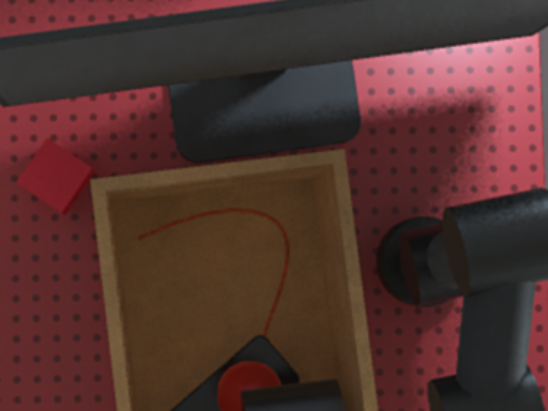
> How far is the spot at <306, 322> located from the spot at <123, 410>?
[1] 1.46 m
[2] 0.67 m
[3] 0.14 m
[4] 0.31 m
4
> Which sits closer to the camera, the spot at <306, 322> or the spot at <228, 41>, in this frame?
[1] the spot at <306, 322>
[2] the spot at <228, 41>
2
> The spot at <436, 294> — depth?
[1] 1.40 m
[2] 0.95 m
1
